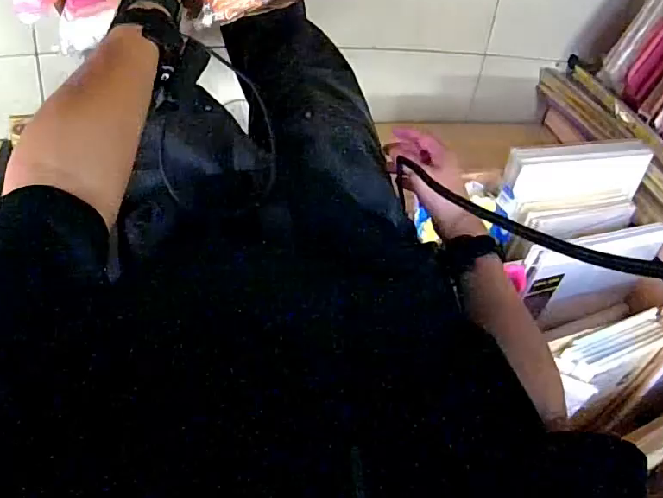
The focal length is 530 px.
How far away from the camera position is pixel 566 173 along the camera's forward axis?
1.241 m

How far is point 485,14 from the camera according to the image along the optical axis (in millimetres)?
1472

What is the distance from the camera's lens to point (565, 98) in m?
1.695

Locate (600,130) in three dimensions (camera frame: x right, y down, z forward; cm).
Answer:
(93.3, -34.2, 160.8)

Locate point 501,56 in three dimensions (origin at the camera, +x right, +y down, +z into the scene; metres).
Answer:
(0.604, -0.599, 1.649)

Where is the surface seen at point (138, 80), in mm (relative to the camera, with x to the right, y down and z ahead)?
(-149, -133, 385)

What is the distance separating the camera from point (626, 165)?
1.359m

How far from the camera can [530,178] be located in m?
1.185

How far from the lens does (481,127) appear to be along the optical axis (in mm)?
1891

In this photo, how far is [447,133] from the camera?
1810 millimetres

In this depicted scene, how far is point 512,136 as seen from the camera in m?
1.941

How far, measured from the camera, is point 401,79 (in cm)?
154.6
